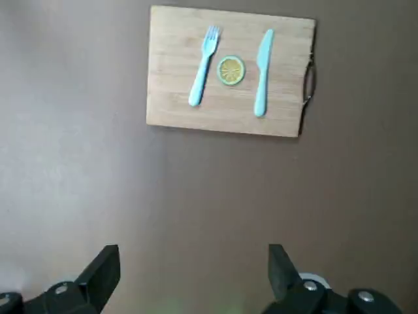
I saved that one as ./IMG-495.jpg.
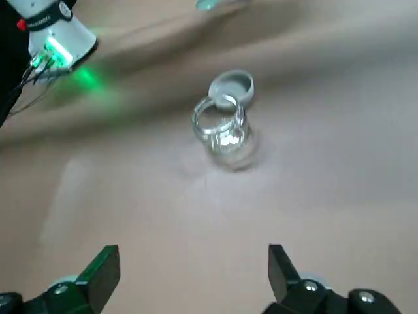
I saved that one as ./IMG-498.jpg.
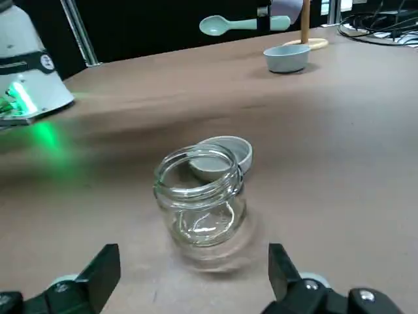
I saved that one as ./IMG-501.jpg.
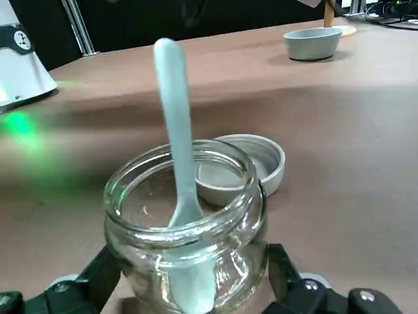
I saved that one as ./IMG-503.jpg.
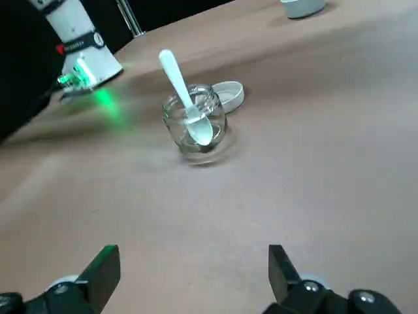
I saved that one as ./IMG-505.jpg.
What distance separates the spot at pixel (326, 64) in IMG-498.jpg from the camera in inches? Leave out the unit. 17.3
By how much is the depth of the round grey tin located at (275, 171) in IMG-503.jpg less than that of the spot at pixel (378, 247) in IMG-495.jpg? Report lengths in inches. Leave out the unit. 15.9
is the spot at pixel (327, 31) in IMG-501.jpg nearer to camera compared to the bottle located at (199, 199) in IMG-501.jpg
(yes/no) No
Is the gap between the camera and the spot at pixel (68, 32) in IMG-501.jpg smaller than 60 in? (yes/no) Yes
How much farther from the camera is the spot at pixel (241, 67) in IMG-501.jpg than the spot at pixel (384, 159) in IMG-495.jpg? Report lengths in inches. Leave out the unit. 8.1
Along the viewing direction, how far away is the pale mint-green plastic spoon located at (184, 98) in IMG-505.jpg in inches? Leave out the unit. 13.0
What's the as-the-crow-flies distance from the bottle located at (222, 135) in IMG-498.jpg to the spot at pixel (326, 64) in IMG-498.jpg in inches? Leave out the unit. 9.1
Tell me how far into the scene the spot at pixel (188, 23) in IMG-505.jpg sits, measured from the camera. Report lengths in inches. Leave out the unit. 45.0
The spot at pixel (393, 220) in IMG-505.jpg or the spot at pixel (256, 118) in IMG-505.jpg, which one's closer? spot at pixel (393, 220) in IMG-505.jpg
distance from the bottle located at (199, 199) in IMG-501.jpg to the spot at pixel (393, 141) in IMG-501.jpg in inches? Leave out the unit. 10.8
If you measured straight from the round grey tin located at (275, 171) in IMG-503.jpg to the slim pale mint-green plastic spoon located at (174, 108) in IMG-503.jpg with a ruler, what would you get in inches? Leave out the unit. 4.5
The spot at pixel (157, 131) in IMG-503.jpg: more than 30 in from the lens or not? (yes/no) No
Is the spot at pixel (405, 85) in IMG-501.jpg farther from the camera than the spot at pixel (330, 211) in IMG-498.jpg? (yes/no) Yes
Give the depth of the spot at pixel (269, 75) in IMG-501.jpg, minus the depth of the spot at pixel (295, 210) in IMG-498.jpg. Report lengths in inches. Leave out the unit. 12.7
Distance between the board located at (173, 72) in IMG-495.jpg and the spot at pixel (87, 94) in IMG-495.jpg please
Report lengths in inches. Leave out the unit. 7.8
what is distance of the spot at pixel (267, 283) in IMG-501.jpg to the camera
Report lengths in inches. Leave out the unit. 7.7
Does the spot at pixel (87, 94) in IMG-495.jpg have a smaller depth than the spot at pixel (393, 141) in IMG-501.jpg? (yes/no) No
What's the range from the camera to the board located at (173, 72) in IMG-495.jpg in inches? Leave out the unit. 20.5
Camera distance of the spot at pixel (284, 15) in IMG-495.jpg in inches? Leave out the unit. 20.0
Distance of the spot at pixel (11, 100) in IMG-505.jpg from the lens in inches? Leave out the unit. 29.6
